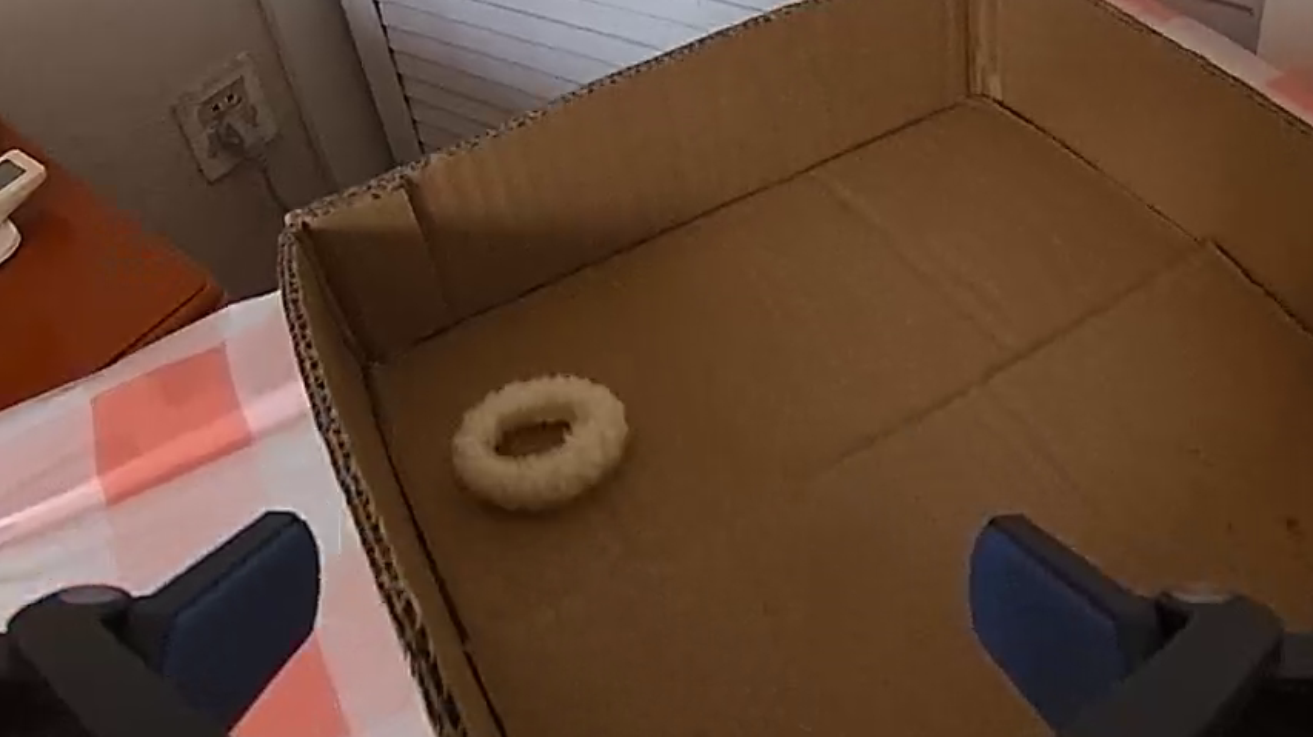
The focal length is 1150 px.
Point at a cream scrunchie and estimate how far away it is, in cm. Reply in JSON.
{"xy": [585, 408], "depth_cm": 30.7}
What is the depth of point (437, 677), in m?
0.20
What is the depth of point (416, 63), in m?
0.98
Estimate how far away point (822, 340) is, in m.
0.33
